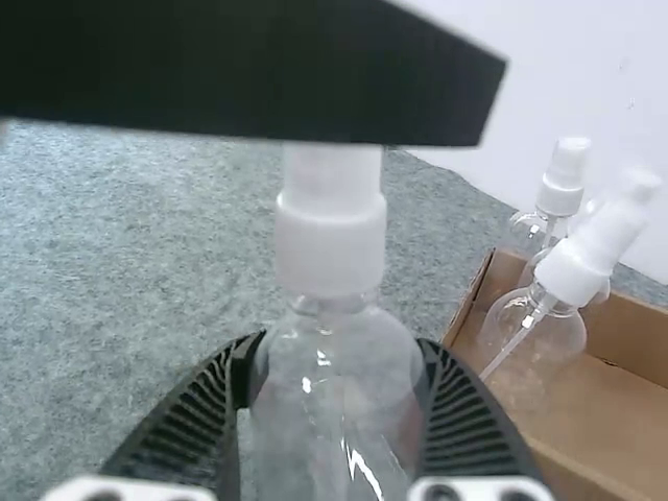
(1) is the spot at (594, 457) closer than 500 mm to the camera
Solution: Yes
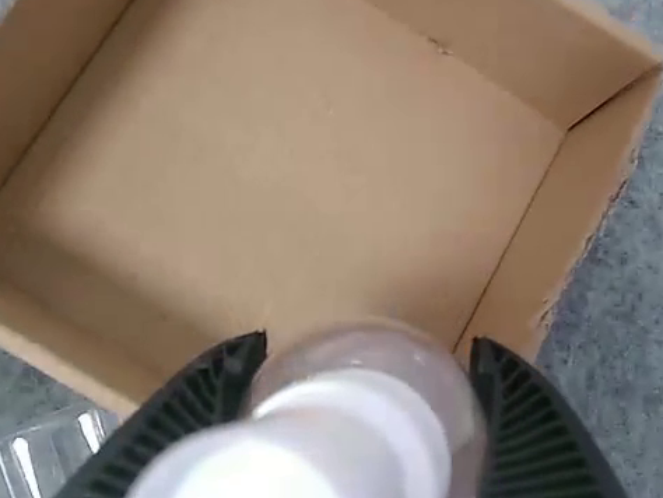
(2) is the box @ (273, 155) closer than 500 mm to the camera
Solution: Yes
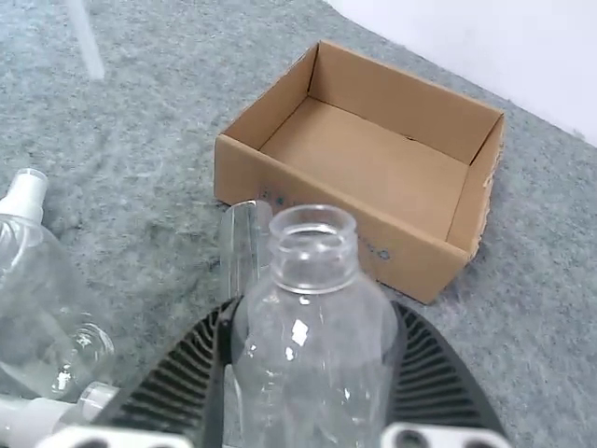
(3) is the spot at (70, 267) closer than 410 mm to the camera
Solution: Yes
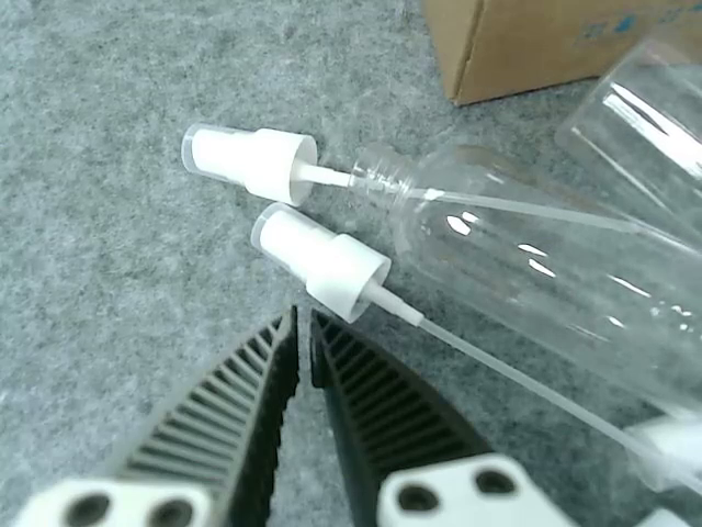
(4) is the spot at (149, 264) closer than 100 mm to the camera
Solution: No
